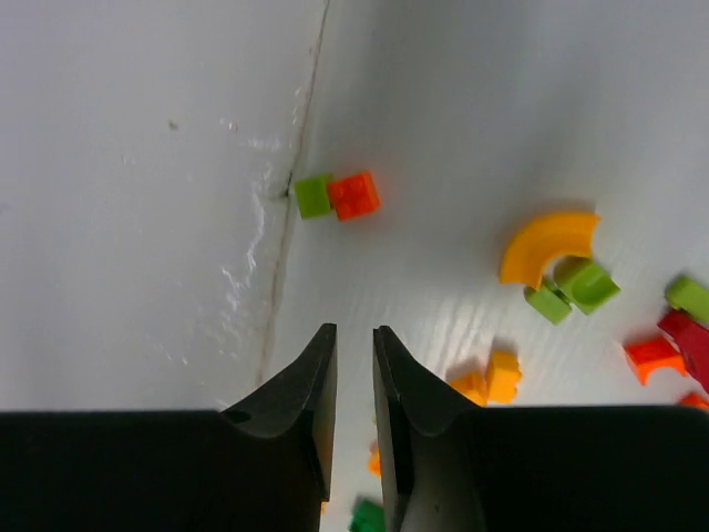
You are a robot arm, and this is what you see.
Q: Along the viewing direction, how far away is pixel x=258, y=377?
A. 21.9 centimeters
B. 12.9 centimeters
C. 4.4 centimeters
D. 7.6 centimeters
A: A.
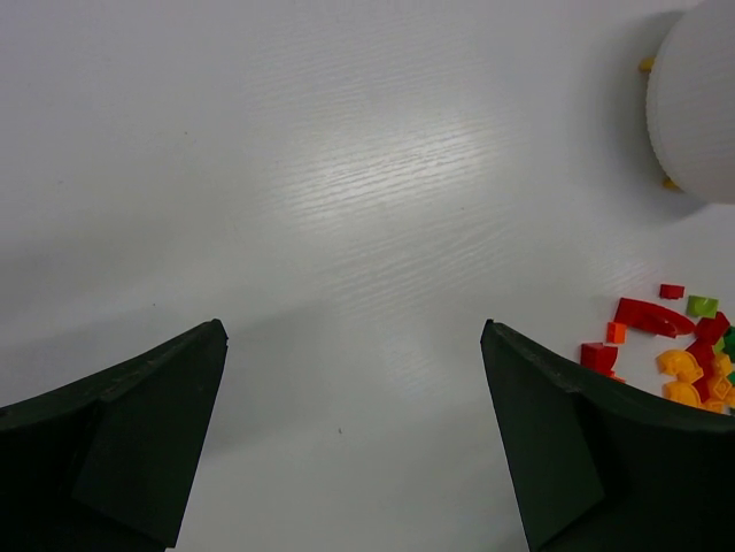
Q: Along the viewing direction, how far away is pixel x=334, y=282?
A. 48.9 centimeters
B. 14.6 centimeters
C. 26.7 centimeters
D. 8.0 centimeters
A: C.
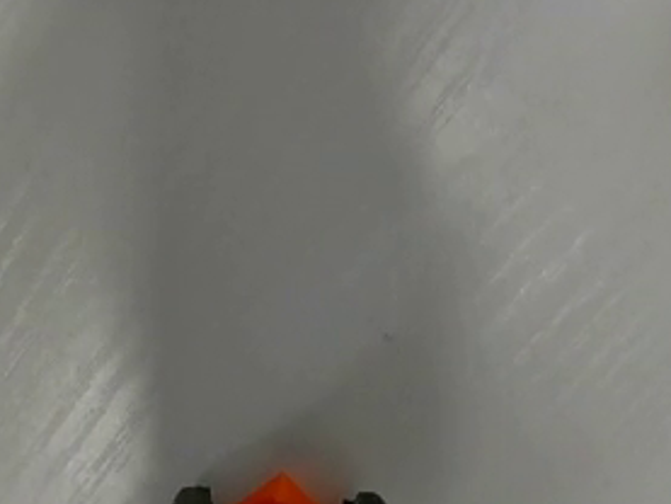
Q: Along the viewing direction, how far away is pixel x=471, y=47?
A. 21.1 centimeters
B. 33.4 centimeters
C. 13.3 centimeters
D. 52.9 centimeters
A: C.
